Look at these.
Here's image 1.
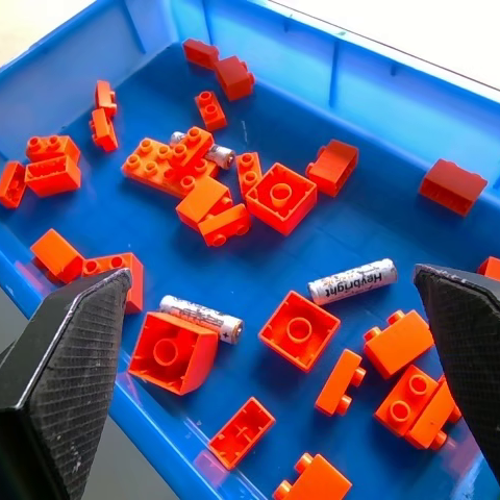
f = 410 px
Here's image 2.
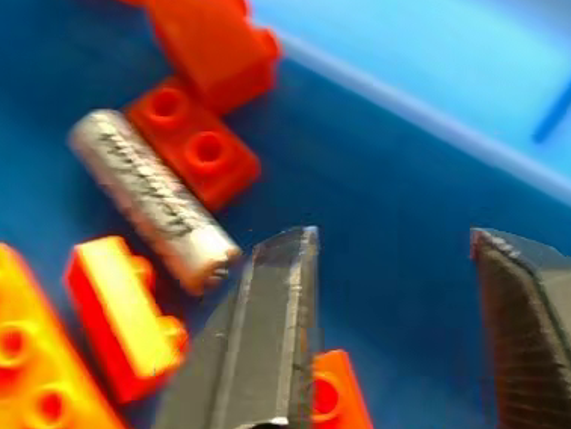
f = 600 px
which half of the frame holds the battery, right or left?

Left

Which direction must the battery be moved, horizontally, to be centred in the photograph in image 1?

Left

